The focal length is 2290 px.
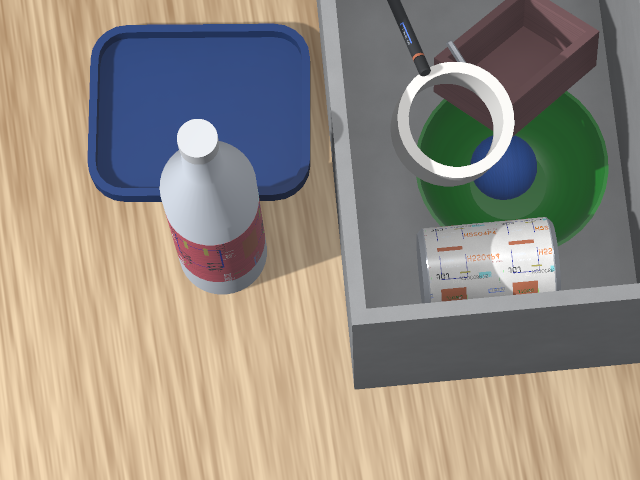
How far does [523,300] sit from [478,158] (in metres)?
0.239

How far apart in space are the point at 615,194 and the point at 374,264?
21.7 centimetres

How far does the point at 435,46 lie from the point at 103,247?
340mm

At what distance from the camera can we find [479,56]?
1948 mm

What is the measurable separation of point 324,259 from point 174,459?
21.4 centimetres

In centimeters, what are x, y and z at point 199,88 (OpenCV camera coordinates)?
(-10.6, -13.3, 201.0)

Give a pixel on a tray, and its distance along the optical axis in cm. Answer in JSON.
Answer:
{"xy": [523, 57], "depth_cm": 195.5}

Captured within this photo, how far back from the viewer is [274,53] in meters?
2.018

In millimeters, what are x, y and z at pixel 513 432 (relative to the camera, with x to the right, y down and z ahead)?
(162, 161, 1920)

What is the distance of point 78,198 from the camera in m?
1.987

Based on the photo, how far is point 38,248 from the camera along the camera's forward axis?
1975 millimetres

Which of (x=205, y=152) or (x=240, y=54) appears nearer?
(x=205, y=152)

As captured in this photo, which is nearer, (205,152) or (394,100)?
(205,152)

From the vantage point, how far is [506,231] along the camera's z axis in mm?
1842

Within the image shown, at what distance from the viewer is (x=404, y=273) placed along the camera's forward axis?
195.9 centimetres

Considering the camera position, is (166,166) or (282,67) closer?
(166,166)

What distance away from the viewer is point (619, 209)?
197.0cm

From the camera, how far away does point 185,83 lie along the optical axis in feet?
6.600
